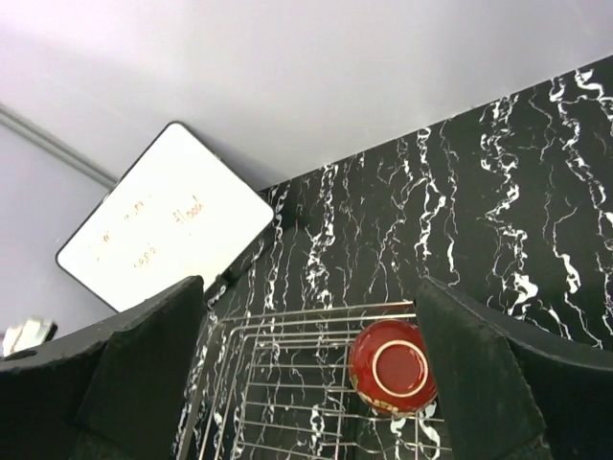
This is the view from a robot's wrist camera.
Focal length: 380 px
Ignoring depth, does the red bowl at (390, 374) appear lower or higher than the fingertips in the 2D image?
Lower
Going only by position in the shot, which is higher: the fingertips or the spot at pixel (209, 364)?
The fingertips
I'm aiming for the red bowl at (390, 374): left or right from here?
Right
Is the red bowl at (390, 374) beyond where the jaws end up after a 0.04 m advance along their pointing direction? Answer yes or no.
Yes
